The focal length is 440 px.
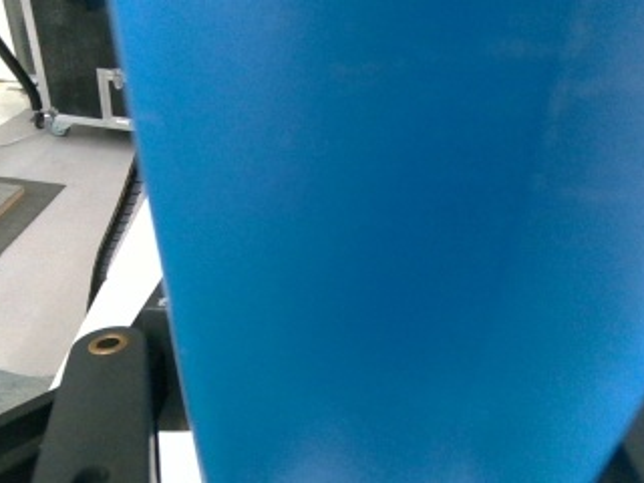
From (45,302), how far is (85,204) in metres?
0.515

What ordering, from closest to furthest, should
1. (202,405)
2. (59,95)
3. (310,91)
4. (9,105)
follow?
(310,91) < (202,405) < (59,95) < (9,105)

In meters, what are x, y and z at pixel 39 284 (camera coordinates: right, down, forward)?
(-0.821, 0.126, 1.202)

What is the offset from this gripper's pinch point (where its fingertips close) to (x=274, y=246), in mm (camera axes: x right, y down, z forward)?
(-5, -6, -64)

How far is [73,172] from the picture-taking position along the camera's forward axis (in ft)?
5.657

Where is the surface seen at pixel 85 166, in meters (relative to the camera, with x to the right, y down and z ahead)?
(-1.005, -0.321, 1.777)

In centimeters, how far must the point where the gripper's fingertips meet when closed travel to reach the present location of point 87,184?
182.9

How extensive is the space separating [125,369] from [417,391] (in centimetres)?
4.7

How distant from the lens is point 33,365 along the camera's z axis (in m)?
0.994

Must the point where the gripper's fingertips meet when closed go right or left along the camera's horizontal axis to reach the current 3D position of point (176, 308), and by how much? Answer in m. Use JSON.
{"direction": "left", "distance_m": 0.018}

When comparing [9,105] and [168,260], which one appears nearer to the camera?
[168,260]

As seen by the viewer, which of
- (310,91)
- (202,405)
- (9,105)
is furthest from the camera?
(9,105)

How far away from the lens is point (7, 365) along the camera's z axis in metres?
0.979

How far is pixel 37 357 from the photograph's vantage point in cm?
101.2

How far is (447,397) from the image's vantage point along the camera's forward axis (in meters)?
0.059

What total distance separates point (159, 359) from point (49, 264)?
4.731ft

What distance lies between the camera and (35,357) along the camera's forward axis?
1011 millimetres

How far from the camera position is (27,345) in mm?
1034

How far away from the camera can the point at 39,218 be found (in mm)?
1442

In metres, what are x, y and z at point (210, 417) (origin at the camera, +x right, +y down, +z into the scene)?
(-0.016, 0.026, 0.063)

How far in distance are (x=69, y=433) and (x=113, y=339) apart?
2.2cm

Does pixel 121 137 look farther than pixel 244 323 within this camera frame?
Yes

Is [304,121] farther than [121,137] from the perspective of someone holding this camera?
No

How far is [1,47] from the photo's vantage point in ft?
6.018

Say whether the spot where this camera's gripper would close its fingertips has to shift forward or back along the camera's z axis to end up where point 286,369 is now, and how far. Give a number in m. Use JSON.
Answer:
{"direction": "back", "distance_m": 0.055}

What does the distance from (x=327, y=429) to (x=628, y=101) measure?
52 mm
